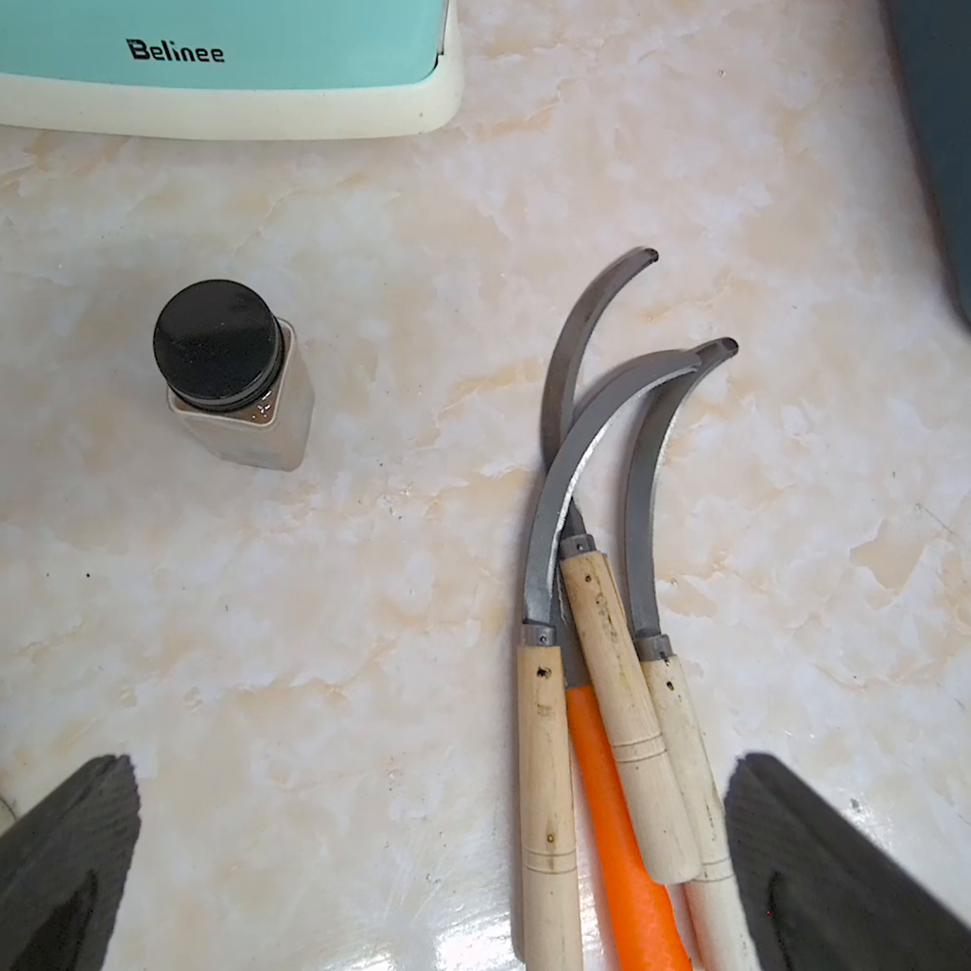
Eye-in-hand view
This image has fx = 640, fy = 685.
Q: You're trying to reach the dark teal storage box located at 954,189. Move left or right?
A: Right
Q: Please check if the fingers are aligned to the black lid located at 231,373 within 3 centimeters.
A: No
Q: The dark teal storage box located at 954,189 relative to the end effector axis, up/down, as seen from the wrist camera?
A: 4.4 centimeters up
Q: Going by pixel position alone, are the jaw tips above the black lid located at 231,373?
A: No
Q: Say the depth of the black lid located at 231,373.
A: 21.4 centimeters
